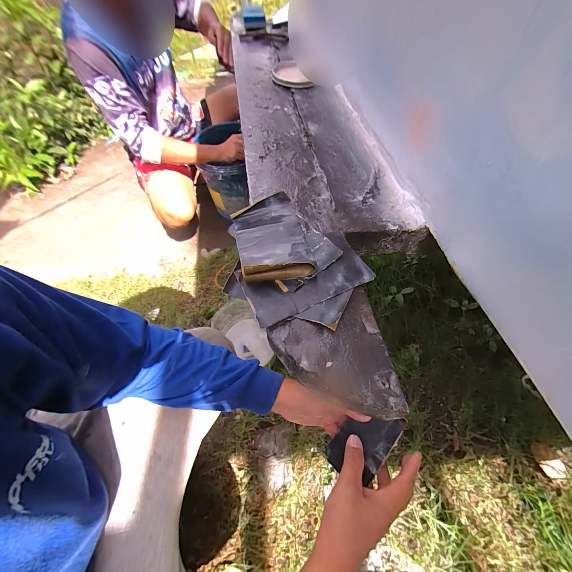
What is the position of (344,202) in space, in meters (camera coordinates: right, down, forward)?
(0.068, -0.098, 0.297)

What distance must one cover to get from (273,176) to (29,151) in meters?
2.09

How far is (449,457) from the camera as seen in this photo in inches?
25.20

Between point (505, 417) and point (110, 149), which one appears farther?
point (110, 149)

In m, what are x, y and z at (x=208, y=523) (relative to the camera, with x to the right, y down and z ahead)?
(-0.182, 0.557, 0.597)

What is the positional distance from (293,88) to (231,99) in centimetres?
84.2

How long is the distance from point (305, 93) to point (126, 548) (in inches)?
28.35

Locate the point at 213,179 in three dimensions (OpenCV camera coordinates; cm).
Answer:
(-28.9, -42.6, 101.2)

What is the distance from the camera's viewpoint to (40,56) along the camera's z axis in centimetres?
180.7

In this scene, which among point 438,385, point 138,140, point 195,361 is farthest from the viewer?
point 138,140

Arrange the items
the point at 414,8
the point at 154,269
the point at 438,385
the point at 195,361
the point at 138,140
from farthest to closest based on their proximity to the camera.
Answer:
the point at 154,269 > the point at 138,140 > the point at 438,385 > the point at 414,8 > the point at 195,361

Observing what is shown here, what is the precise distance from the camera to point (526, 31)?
0.50 metres

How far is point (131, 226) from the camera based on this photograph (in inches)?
49.42

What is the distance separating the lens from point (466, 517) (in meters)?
0.58

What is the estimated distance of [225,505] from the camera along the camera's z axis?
0.61 meters

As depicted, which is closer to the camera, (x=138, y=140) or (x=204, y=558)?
(x=204, y=558)

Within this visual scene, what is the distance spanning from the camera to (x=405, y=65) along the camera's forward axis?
1.774 ft

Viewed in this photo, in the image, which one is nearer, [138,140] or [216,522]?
[216,522]

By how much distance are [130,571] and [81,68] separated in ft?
3.73

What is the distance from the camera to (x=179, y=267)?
112.0 cm

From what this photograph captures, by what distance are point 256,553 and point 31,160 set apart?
220.7 centimetres

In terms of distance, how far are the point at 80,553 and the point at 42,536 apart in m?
0.07

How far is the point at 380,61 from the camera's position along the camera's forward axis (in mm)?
527
